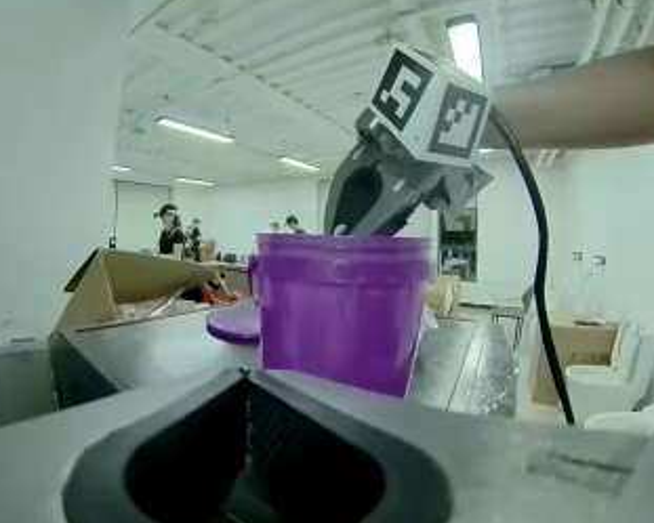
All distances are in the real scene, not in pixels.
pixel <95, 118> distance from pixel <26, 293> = 0.864 m
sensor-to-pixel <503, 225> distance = 4.905 m
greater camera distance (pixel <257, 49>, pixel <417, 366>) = pixel <257, 49>
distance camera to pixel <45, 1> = 0.705 m
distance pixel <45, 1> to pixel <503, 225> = 5.755 m
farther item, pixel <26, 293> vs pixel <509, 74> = pixel <509, 74>
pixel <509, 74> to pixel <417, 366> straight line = 3.439 m
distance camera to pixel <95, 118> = 1.104 m
